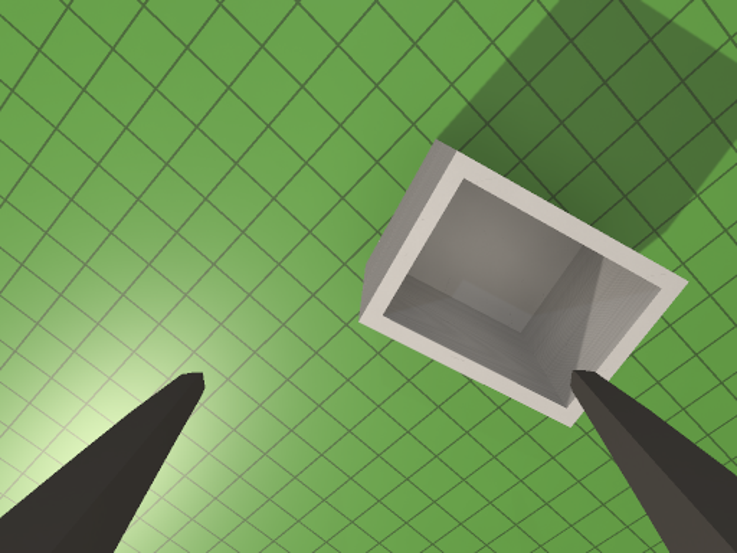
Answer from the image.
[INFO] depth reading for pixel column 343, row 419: 30cm.
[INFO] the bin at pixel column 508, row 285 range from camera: 27cm.
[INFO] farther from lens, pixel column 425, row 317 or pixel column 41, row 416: Pixel column 41, row 416.
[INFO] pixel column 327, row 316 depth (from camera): 28cm.
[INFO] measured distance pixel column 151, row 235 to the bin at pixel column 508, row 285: 20cm.
